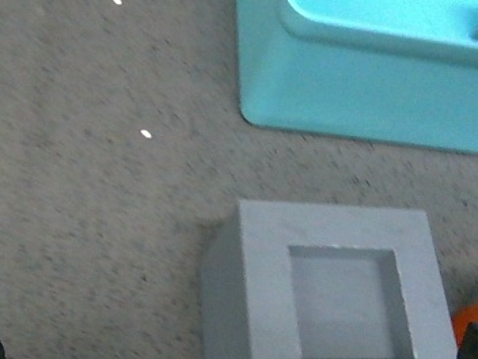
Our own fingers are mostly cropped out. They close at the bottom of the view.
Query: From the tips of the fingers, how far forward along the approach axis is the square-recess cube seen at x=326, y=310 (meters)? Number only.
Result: 0.113
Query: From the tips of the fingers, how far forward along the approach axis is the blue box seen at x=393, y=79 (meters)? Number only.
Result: 0.216
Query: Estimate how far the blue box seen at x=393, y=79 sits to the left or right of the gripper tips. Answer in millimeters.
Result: right: 108
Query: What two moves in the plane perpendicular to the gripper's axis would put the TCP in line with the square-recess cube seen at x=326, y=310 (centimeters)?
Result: right: 5.8 and down: 7.6
